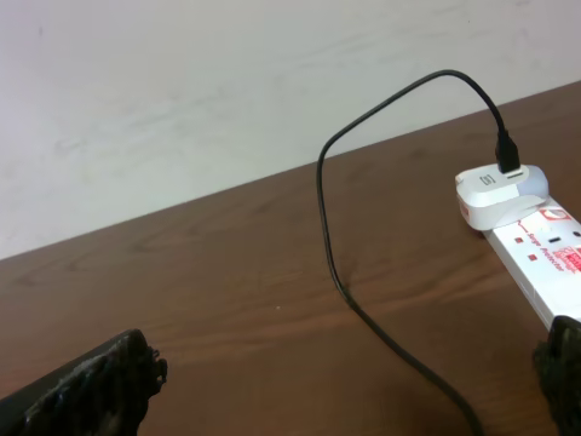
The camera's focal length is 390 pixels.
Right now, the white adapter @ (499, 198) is 26.1 cm from the gripper tips.
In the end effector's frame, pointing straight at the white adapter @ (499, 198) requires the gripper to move down.
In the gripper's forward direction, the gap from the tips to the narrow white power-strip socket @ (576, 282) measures 14.4 cm.
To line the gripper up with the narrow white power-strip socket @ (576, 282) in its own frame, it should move 15.6 cm to the right and 7.5 cm down.
